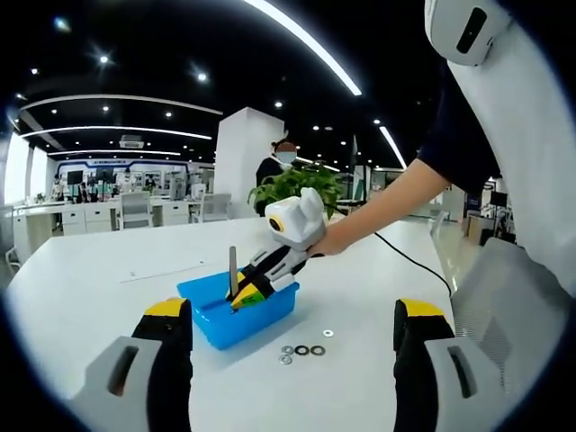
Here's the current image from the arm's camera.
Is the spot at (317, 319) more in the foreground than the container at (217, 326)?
nope

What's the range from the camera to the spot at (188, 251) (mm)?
~548mm

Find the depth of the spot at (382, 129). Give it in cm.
~371.6cm

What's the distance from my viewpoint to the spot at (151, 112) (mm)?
~2933mm

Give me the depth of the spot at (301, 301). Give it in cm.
~33.4cm

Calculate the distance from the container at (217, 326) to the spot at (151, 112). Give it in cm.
~482.9cm

